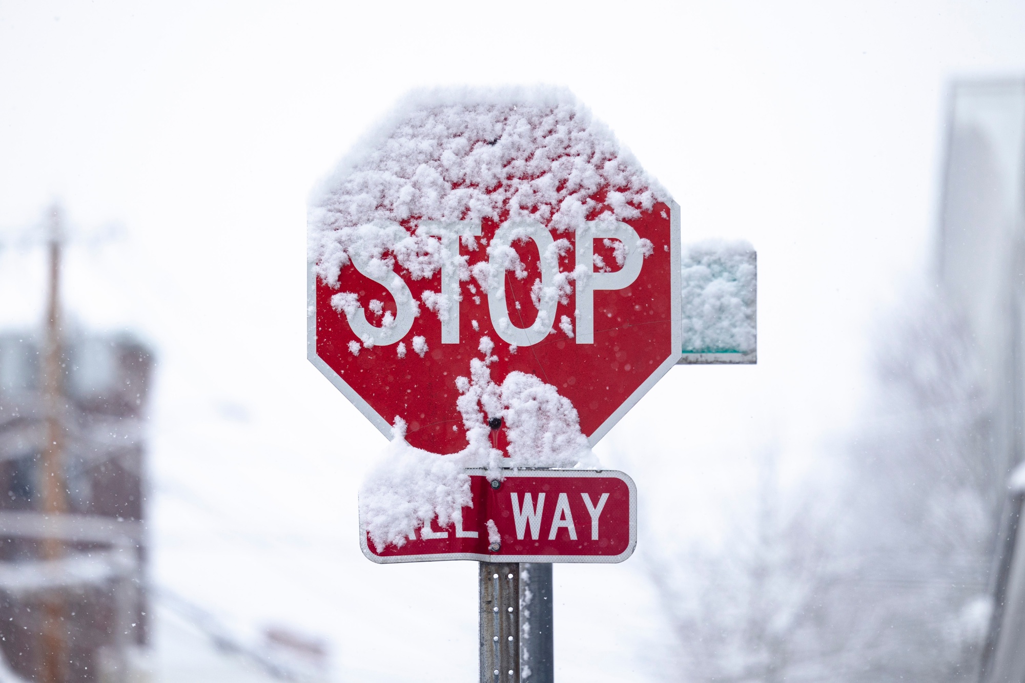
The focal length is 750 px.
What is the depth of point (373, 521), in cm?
150.6
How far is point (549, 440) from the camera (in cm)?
155.1
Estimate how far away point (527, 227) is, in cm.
160.1
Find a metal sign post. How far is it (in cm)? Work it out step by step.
Position in the image: (536, 622)
Edge pixels: (535, 562), (538, 682)
Size in pixels = √((538 − 535)² + (682 − 562)²) = 120 px
Physical size ≈ 25.5 cm
Distance = focal length × physical size ÷ size in pixels = 750 × 25.5 ÷ 120 = 159.4 cm
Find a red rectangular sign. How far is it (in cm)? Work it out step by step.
Position in the image: (531, 521)
Edge pixels: (361, 543), (635, 504)
Size in pixels = √((635 − 361)² + (543 − 504)²) = 277 px
Physical size ≈ 55.8 cm
Distance = focal length × physical size ÷ size in pixels = 750 × 55.8 ÷ 277 = 151.1 cm
